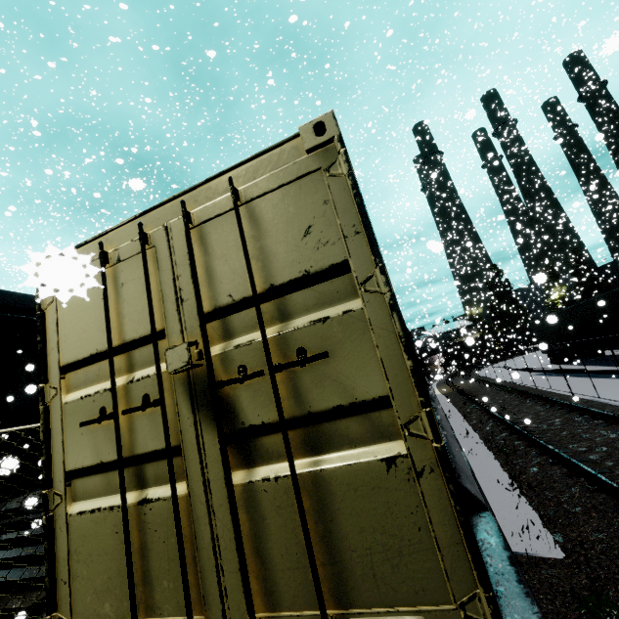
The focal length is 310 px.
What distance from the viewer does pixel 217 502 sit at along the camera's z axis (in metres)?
1.68

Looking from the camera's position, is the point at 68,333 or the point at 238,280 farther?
the point at 68,333

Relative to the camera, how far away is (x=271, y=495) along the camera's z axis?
5.26 feet

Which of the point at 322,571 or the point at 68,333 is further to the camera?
the point at 68,333

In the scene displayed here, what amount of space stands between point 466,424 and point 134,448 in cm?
1305

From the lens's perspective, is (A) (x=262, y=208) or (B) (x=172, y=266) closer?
(A) (x=262, y=208)

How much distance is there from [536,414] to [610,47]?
11211 millimetres

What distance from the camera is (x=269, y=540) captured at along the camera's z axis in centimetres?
157

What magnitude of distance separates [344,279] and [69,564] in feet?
8.06

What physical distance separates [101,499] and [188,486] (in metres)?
0.72

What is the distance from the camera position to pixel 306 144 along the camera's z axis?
180 centimetres

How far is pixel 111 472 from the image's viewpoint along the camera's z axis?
2.00m

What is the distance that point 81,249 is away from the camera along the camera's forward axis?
2.38 m

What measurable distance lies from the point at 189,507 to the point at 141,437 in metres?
0.52

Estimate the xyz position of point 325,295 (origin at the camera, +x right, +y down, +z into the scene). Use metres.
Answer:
(0.09, -0.08, 1.71)

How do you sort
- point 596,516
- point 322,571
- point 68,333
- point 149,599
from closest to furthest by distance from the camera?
point 322,571 < point 149,599 < point 68,333 < point 596,516

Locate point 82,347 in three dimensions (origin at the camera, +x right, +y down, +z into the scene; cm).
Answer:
(-161, 27, 222)

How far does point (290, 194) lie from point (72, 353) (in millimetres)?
1918

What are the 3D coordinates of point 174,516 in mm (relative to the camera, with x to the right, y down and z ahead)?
(-732, 1123, 1695)

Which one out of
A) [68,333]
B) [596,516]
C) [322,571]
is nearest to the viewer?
[322,571]

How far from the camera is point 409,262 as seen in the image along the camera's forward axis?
10.9m

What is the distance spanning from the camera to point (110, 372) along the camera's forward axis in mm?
2011

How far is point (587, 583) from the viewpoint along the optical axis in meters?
3.50
